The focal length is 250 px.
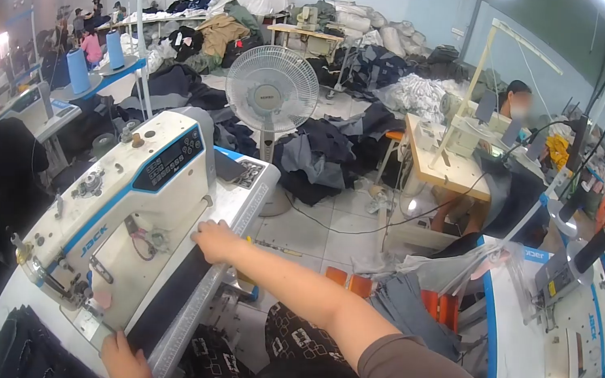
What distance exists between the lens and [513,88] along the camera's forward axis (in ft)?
3.017

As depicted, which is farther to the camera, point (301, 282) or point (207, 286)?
point (207, 286)

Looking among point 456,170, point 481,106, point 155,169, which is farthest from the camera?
point 456,170

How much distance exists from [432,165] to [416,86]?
213.1 centimetres

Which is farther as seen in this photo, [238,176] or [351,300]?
[238,176]

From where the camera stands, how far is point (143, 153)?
1.218ft

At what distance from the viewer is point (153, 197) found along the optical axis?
40.8 cm

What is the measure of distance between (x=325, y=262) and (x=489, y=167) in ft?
3.075

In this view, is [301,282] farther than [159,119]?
No

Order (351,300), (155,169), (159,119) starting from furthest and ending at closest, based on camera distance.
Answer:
(159,119), (155,169), (351,300)

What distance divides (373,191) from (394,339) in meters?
1.431

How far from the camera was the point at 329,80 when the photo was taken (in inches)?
96.45

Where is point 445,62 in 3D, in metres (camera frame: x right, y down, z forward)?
(1.650, -1.438, 2.257)

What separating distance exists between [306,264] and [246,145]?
894 mm

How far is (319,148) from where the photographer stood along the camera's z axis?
1383 millimetres

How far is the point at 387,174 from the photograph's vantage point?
1820 millimetres

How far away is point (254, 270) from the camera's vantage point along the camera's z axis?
1.302 feet

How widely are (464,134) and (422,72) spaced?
2.103 metres

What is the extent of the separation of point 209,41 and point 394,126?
2604mm

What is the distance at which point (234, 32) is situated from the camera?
2.632 m

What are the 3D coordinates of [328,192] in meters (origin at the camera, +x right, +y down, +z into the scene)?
(0.156, 0.019, 1.510)

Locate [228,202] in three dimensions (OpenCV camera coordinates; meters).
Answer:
(-0.188, 0.035, 0.614)

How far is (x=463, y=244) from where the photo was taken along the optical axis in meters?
0.900
